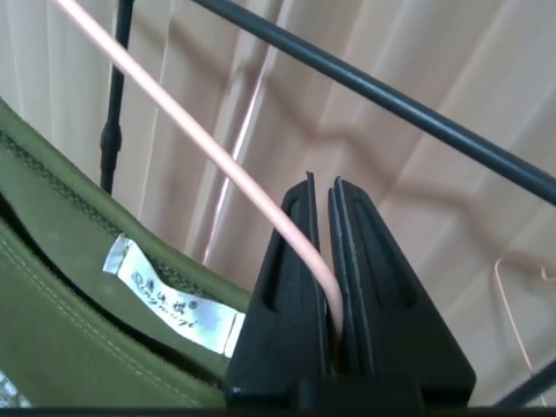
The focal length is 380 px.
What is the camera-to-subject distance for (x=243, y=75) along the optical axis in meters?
0.605

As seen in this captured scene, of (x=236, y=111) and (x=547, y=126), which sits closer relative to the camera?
(x=547, y=126)

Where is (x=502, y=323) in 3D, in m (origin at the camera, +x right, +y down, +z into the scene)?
(0.361, 0.186, 0.581)

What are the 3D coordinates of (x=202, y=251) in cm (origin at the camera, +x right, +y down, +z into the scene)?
(-18.1, 10.5, 92.1)

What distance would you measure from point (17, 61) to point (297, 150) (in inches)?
27.62

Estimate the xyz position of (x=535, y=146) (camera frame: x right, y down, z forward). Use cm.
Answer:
(31.6, -7.6, 44.1)

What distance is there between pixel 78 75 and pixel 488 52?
77.0 cm

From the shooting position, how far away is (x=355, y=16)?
473 mm

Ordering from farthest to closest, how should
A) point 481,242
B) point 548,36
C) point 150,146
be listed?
point 150,146 → point 481,242 → point 548,36

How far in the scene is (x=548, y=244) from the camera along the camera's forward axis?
1.602 feet

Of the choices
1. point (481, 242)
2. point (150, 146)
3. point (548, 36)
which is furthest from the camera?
point (150, 146)

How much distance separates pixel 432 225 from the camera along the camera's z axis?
0.562 meters

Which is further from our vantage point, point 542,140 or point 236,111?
point 236,111

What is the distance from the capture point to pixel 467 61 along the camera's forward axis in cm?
43.5

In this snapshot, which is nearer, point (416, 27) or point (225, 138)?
point (416, 27)

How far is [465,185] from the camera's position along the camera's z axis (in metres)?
0.508

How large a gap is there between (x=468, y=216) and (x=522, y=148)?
4.66 inches

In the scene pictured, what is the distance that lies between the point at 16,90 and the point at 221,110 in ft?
1.993

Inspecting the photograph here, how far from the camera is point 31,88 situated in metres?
0.894

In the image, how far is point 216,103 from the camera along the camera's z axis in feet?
2.163

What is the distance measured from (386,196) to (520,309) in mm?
269

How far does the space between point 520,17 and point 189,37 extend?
0.468m

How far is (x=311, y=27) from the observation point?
0.506 metres
